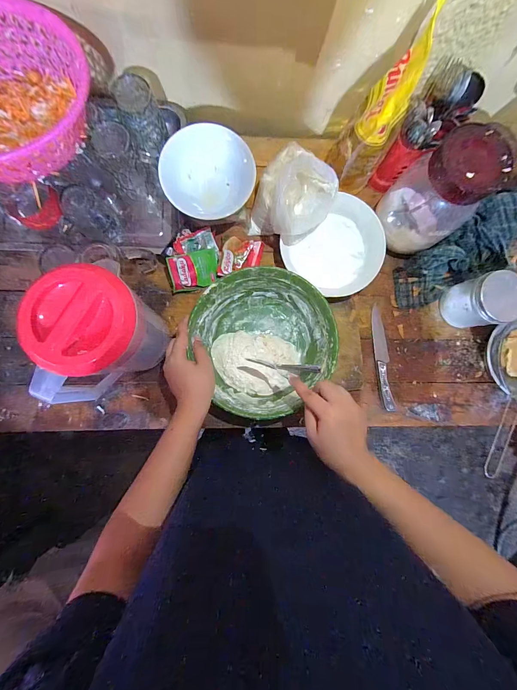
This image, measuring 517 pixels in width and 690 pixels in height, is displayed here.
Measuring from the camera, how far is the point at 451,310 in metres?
0.570

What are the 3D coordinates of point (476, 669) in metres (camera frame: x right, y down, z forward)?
(1.078, 1.602, 1.471)

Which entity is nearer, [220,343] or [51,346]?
[51,346]

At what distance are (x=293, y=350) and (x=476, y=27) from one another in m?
0.543

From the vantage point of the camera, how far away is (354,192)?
0.569 meters

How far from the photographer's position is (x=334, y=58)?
18.67 inches

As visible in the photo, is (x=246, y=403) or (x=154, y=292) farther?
(x=154, y=292)

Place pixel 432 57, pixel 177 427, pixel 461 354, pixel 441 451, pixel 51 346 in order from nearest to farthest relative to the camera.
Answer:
1. pixel 51 346
2. pixel 177 427
3. pixel 432 57
4. pixel 461 354
5. pixel 441 451

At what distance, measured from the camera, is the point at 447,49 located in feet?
1.501

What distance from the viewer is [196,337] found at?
48.6 centimetres

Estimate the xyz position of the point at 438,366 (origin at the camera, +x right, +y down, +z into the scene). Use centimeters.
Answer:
(36.0, 4.3, 59.5)

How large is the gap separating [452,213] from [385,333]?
250 mm

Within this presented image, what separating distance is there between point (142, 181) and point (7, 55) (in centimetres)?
25.0

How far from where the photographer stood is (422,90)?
1.677 feet

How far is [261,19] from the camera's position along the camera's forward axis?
44.1 cm

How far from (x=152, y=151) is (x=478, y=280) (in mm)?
603

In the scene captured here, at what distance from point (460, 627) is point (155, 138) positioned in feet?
7.981

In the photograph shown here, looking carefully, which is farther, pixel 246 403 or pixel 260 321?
pixel 260 321

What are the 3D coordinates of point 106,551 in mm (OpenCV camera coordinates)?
(-170, 230, 333)

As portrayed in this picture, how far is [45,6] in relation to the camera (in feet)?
1.360

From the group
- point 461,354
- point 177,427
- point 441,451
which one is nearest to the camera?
point 177,427

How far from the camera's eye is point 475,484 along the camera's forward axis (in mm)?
1415

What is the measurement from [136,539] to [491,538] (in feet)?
5.870
